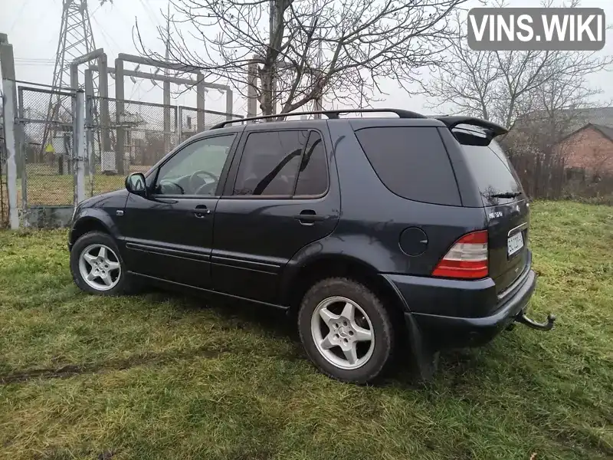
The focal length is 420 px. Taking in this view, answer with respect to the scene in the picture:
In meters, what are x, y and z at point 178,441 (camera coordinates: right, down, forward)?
(-0.66, 1.08, 2.15)

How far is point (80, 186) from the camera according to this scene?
24.9ft

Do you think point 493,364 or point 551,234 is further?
point 551,234

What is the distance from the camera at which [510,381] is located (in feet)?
9.25

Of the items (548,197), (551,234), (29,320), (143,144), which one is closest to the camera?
(29,320)

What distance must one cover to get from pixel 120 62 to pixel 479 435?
22.7 metres

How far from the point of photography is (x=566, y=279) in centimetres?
526

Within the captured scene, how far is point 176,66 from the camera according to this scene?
6254mm

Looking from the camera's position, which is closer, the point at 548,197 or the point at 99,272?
the point at 99,272

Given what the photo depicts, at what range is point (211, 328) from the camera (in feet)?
11.5

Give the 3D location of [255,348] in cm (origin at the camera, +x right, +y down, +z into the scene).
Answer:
(-38, 89, 318)

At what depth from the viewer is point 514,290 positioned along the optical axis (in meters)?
2.76

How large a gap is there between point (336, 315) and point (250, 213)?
96 cm

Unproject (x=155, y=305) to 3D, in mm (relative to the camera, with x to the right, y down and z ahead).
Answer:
(-1421, 712, 3977)

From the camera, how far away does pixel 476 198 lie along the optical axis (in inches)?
92.3

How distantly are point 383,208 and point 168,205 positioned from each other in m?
1.97

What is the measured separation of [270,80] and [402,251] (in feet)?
15.9

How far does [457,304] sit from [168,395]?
5.81 feet

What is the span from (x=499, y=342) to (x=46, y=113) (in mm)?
9518

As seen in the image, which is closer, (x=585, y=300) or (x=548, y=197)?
(x=585, y=300)

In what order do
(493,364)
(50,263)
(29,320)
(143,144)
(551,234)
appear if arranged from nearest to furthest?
(493,364), (29,320), (50,263), (551,234), (143,144)

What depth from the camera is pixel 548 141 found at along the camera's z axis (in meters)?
16.3

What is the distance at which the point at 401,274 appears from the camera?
2.46 metres
